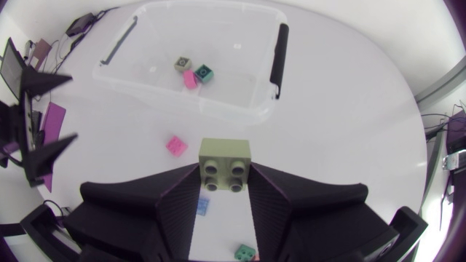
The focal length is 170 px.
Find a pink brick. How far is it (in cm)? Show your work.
Position in the image: (190, 80)
Edge pixels: (188, 70), (191, 89)
Size in pixels = sqrt((191 - 188)^2 + (89 - 70)^2) = 19 px
Physical size: about 4.3 cm
Distance from the camera = focal length * physical size / size in pixels = 170 * 4.3 / 19 = 38.5 cm
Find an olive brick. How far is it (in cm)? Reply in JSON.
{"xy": [223, 167], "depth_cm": 9.8}
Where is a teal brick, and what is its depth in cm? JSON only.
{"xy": [205, 71], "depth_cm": 35.1}
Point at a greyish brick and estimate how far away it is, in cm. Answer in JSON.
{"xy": [183, 65], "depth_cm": 36.8}
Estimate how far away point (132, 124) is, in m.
0.357
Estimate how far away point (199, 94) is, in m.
0.364
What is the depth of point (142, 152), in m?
0.336
